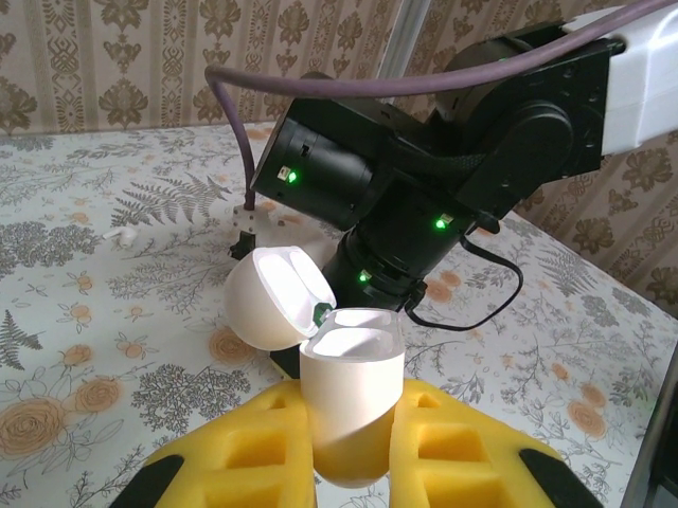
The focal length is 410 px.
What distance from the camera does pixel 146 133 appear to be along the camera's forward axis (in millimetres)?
594

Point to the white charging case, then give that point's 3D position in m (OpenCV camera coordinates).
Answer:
(350, 385), at (0.001, 0.024, 0.074)

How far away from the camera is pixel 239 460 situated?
2.72 inches

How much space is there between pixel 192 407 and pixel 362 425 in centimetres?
27.3

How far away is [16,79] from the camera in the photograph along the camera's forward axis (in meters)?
0.498

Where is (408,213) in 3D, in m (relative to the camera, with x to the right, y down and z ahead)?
(0.036, -0.023, 0.229)

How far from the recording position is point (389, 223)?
9.32 inches

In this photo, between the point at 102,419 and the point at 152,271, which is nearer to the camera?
the point at 102,419

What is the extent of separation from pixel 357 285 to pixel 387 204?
54 mm

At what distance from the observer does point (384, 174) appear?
0.216 m

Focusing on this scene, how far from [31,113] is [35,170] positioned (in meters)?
0.125

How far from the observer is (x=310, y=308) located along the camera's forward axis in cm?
9.3

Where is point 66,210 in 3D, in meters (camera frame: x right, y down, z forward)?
(-0.289, -0.047, 0.428)

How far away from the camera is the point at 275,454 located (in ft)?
0.229

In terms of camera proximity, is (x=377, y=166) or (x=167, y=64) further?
(x=167, y=64)

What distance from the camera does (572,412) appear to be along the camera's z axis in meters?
0.419

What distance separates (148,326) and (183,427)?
0.322 feet
